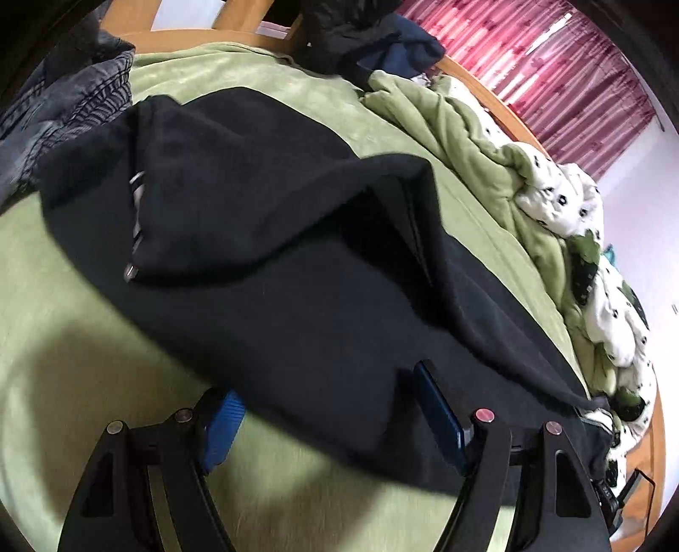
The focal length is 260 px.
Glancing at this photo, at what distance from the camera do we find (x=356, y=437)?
0.10m

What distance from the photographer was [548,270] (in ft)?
1.55

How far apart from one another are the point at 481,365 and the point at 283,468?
0.16m

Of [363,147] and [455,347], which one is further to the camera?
[363,147]

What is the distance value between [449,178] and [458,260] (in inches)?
11.10

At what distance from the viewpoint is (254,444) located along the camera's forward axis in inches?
3.31

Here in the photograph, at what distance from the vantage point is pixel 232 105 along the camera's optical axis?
162 millimetres

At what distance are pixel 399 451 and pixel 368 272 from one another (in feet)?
0.33

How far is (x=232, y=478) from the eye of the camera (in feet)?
0.24

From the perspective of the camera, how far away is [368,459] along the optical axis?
101mm

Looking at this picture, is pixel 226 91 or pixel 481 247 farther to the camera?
pixel 481 247

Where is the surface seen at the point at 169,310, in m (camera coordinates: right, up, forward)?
(-0.068, -0.006, 0.092)

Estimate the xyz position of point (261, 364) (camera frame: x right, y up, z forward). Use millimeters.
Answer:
(-30, -28, 100)

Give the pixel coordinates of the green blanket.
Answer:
(85, 340)

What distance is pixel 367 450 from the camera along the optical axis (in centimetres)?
10.2

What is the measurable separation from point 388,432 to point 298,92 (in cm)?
41.7

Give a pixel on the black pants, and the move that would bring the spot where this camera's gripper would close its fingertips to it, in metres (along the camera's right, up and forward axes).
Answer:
(263, 306), offset (-0.031, 0.030, -0.017)

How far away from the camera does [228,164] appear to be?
4.99 inches

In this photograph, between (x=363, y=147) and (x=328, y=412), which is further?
(x=363, y=147)
